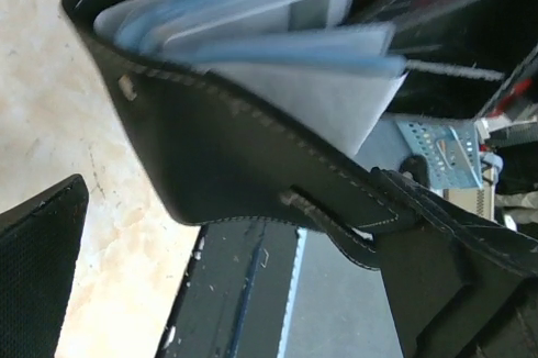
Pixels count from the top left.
Prompt: Where does the card holder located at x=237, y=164 sit laterally compared with the fingertips? In cm, please.
Response: It's 0.1 cm to the right.

Prompt: distance from camera to the card holder? In cm, please.
Response: Depth: 12.9 cm.

